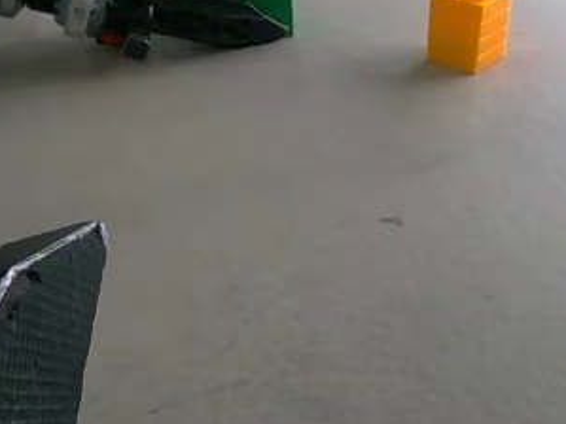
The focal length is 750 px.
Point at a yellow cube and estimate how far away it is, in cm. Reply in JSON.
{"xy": [472, 8], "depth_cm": 36.3}
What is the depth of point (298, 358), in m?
0.225
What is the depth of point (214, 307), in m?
0.244
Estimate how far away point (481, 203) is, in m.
0.284
